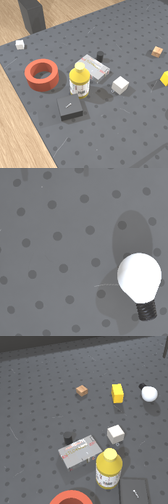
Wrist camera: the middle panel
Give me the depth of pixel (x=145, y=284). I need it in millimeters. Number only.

221

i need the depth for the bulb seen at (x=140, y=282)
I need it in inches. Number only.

8.7

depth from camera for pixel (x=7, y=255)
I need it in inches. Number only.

10.8

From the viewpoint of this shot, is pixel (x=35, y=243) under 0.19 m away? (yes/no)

no

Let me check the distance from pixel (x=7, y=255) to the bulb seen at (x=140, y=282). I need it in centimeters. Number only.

18.3

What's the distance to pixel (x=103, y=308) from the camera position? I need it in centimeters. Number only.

27.7

